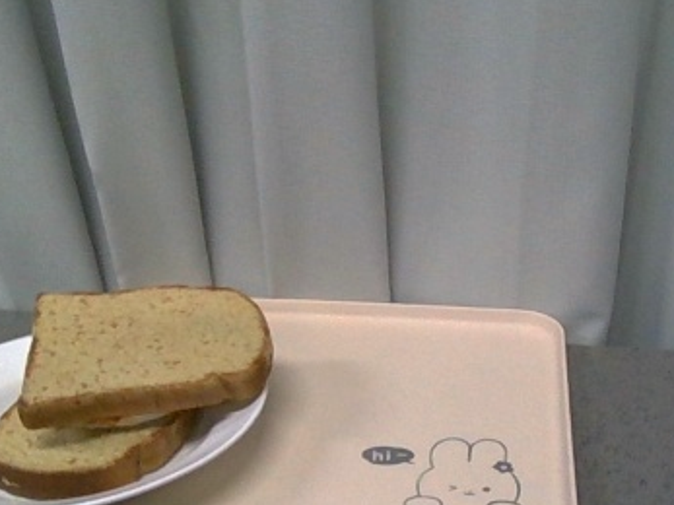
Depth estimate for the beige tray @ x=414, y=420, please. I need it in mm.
Around 526 millimeters.
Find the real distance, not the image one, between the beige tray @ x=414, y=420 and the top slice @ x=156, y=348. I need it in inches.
Around 6.8 inches.
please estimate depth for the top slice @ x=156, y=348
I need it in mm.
Around 459 millimeters.
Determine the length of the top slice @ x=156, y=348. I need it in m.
Around 0.138 meters.
